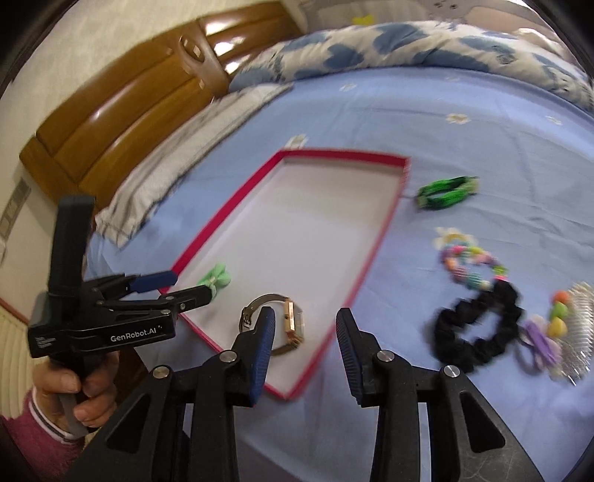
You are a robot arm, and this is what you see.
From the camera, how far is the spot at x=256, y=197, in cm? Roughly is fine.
33 cm
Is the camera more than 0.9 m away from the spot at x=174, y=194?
no
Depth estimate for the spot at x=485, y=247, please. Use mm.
170 mm
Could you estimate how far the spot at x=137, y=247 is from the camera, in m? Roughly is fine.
0.39 m
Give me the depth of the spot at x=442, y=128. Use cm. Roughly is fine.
29 cm
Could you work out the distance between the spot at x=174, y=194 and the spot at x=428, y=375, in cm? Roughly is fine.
57 cm
